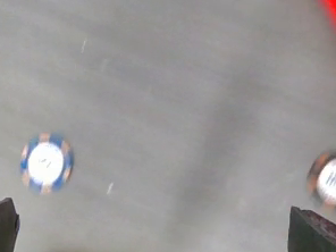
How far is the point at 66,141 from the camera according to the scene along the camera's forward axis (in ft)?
1.197

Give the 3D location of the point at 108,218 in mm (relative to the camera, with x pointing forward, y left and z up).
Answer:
(355, 44, -68)

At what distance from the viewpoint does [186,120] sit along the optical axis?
35.4 centimetres

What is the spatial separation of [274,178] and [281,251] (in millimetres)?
51

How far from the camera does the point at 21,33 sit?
37.8 cm

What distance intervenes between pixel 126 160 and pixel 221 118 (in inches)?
2.96

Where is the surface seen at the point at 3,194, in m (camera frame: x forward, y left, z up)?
(0.368, 0.125, -0.052)

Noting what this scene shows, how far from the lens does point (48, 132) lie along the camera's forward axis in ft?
1.206

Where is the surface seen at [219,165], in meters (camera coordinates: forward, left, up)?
(0.348, -0.036, -0.028)

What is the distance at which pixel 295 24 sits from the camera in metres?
0.351

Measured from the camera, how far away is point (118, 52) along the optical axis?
36.6 centimetres

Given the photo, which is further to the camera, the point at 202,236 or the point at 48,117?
the point at 48,117

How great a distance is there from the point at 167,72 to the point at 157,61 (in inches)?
0.42

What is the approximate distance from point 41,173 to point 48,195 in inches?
0.70

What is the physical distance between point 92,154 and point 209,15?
0.131 m

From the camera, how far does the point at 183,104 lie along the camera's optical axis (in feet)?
1.168

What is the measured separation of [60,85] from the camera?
370mm

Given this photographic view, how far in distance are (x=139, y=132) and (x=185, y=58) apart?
0.063 m

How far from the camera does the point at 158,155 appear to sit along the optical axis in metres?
0.355
